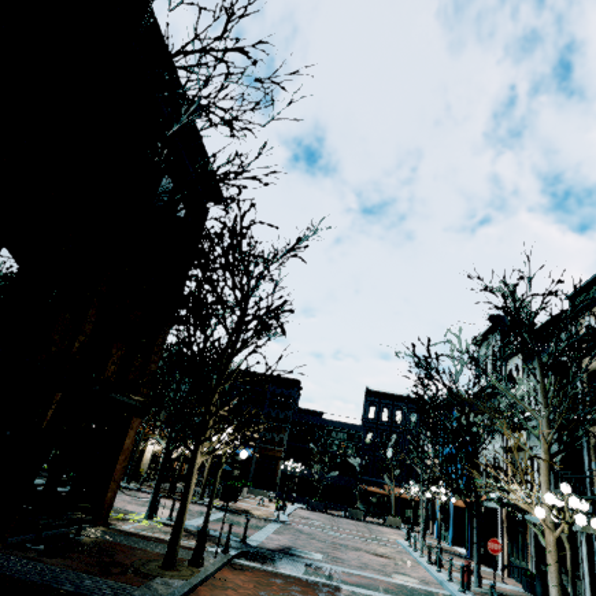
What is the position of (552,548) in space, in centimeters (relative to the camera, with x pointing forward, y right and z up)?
(1187, 657, -633)

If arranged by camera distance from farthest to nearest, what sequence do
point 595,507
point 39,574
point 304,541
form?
point 304,541 > point 595,507 > point 39,574

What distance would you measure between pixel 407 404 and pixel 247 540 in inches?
1507

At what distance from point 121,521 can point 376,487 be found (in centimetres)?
3837

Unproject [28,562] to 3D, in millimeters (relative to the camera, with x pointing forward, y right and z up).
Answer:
(10413, -5865, -5661)

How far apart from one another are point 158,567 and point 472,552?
24.6 metres

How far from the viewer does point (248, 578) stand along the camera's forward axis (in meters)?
13.5

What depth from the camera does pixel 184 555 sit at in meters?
14.1

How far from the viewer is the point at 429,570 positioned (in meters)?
20.9

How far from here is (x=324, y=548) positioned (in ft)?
72.3

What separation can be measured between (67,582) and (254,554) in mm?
8955

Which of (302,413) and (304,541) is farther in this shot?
(302,413)

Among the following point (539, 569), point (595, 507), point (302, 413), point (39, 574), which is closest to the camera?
point (39, 574)

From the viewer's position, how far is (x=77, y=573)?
10.3 metres

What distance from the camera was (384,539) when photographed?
31640mm

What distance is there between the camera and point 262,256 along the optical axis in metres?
13.3

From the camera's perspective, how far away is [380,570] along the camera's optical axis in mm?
19211

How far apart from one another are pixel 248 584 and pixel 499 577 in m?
16.6

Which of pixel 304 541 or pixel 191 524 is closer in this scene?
pixel 191 524

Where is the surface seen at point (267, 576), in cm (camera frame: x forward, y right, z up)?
(1434, -88, -829)

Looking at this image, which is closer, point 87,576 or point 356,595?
point 87,576

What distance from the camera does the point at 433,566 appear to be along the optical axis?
22.3 metres

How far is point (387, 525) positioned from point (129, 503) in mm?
27126
